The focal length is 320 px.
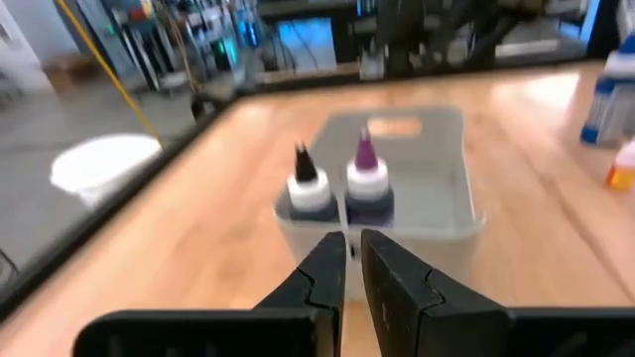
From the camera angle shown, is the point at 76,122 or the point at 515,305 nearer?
the point at 515,305

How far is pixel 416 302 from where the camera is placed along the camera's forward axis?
0.061 meters

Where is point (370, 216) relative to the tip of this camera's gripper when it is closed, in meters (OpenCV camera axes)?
(0.024, 0.005, 0.111)

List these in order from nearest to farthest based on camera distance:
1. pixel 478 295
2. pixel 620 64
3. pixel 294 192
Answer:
pixel 478 295 → pixel 294 192 → pixel 620 64

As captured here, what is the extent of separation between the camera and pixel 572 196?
12.48 inches

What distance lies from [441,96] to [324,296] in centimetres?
56.6

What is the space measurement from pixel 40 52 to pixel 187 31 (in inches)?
97.45

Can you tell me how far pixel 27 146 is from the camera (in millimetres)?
3161

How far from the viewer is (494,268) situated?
0.849 feet

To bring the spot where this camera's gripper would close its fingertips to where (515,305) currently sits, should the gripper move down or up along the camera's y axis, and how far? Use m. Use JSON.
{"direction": "down", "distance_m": 0.070}

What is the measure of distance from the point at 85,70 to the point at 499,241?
19.948 feet

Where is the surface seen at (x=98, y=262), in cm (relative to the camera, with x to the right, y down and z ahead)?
(-22.8, 8.3, 32.9)

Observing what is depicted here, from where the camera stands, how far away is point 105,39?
379.5cm

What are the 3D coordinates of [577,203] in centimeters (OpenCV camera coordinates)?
(24.9, 2.1, 30.7)

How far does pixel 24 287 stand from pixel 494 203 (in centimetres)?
46.4

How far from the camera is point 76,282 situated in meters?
0.310

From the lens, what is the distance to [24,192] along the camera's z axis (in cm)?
234.3

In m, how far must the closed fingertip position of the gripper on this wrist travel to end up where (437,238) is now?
0.101

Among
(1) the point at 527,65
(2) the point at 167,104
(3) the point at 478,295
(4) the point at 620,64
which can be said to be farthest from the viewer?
(2) the point at 167,104

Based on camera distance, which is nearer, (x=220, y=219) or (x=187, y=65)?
(x=220, y=219)

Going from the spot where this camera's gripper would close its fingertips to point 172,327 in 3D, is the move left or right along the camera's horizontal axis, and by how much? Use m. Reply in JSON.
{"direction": "left", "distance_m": 0.027}

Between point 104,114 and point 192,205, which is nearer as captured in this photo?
point 192,205

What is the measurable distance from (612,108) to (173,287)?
0.484 m

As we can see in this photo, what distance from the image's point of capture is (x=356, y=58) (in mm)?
1005

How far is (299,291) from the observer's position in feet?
0.213

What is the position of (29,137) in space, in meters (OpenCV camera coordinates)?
(-3.088, -0.476, 3.381)

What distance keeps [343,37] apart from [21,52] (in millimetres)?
5409
